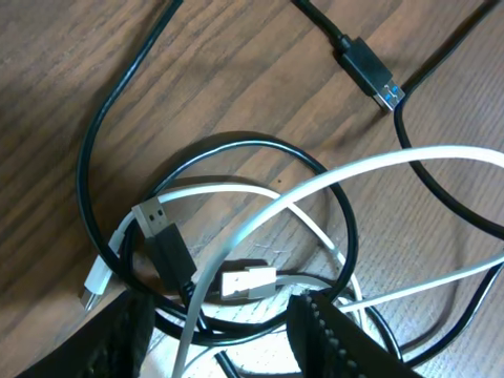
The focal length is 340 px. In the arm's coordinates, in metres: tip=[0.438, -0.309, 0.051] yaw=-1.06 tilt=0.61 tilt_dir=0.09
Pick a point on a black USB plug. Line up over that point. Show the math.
Black USB plug: at (372, 75)
Where the gripper would land: (194, 287)
Error right in the image ~ 0.091 m
Error up in the image ~ 0.099 m
Image right, in the arm's axes = (cos(yaw), sin(yaw)) = (cos(-1.06), sin(-1.06)) = (0.489, -0.872)
Image up, in the arm's axes = (-sin(yaw), cos(yaw)) = (0.872, 0.489)
Move = error right * image right + error up * image up = 0.091 * (0.489, -0.872) + 0.099 * (0.872, 0.489) = (0.131, -0.031) m
New position = tip + move = (0.438, -0.309) + (0.131, -0.031) = (0.569, -0.340) m
Length of the move = sqrt(0.131**2 + (-0.031)**2) = 0.135 m
Lined up to begin with (within 0.02 m)? 0.135 >= 0.02, so no
